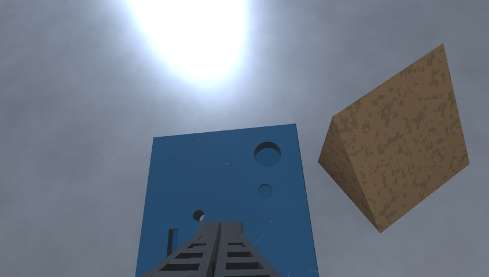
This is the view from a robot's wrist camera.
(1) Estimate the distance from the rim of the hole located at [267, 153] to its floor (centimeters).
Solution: 1 centimeter
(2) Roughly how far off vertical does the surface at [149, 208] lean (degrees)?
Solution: 90°
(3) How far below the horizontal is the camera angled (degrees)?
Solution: 62°
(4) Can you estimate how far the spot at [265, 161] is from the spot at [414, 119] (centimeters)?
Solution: 9 centimeters
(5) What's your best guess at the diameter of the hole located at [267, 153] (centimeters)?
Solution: 2 centimeters
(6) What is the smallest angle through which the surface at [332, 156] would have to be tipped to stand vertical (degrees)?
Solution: 0°
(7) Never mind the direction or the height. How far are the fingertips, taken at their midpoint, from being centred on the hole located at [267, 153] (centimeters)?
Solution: 6 centimeters
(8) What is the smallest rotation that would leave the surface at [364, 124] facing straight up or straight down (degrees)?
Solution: 47°
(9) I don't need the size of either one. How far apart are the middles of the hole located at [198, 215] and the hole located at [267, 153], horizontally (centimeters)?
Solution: 6 centimeters
